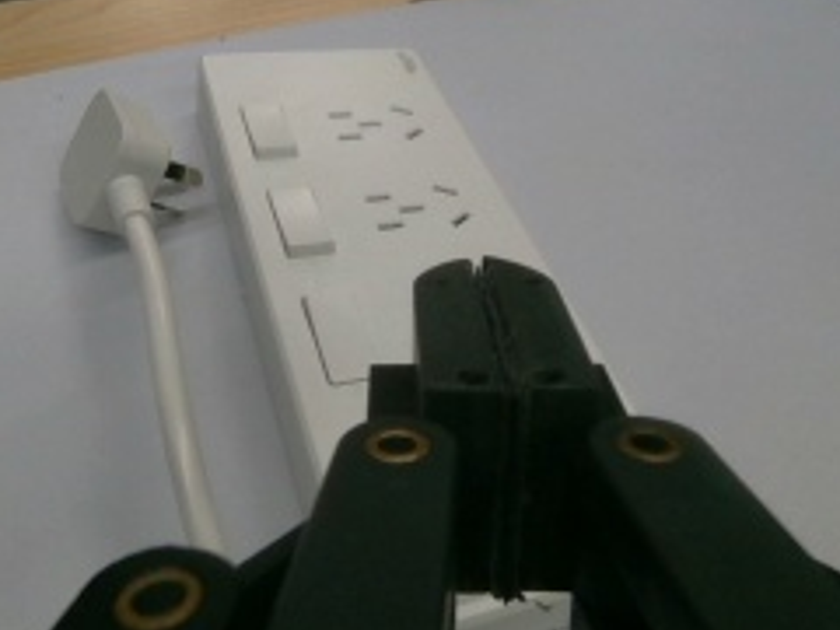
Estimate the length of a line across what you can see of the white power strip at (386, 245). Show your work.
True size ≈ 8.6 cm
Endpoints: (247, 282), (512, 213)
Size in the image = √((512 − 247)² + (282 − 213)²) = 274 px
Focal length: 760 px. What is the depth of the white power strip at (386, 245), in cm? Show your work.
Distance = focal length × true size ÷ size in the image = 760 × 8.6 ÷ 274 = 23.9 cm
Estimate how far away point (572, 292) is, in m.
0.259
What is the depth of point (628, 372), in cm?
23.9
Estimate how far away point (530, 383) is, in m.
0.078
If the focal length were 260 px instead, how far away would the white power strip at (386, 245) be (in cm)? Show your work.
Distance = focal length × true size ÷ size in the image = 260 × 8.6 ÷ 274 = 8.2 cm
